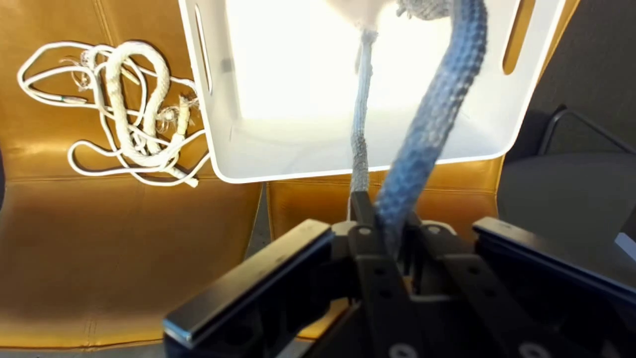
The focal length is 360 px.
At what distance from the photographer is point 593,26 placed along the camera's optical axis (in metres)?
1.232

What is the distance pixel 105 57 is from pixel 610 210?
1328 millimetres

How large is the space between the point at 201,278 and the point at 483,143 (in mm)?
433

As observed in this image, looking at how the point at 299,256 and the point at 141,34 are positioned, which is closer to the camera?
the point at 299,256

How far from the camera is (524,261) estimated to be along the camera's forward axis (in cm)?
11.3

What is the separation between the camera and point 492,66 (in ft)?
1.641

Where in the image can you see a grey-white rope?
(437, 109)

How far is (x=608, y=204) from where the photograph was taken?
107.3cm

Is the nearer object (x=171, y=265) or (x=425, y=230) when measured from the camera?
(x=425, y=230)

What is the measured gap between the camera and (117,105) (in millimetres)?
555

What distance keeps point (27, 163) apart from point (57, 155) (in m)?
0.045

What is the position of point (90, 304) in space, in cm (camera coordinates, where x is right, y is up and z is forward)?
(-29.4, -16.2, 47.2)

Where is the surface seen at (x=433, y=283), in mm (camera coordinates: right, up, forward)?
(36, -32, 113)

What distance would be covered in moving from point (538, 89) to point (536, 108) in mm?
78

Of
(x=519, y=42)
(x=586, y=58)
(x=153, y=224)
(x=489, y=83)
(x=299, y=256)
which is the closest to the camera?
(x=299, y=256)

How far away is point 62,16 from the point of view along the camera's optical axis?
493 millimetres

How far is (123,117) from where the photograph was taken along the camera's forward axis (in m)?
0.568

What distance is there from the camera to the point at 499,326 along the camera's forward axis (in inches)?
2.99
